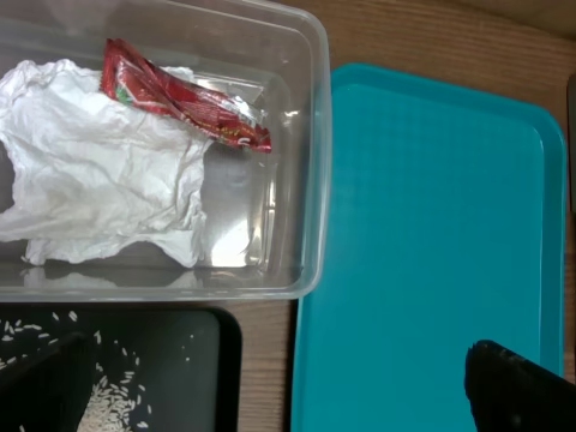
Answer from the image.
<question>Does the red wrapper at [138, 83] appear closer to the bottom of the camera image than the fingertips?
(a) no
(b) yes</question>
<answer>(a)</answer>
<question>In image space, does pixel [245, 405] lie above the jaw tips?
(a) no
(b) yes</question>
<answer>(a)</answer>
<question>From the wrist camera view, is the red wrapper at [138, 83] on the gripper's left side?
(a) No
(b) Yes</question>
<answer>(b)</answer>
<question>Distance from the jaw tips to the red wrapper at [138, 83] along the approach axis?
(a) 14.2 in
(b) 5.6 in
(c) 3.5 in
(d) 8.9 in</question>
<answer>(d)</answer>
